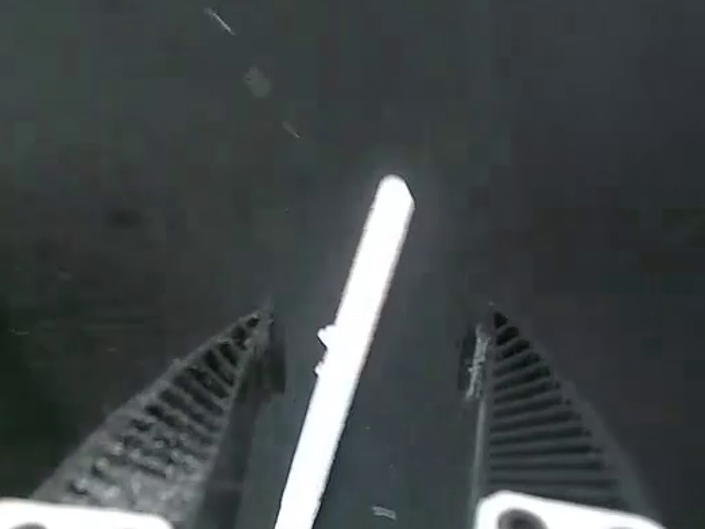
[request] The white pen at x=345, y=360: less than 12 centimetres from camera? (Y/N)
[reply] N
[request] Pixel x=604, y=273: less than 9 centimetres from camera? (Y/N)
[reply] N
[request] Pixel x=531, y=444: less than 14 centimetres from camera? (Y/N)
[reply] Y
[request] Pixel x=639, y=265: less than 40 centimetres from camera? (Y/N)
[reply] Y
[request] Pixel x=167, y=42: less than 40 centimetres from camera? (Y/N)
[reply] Y
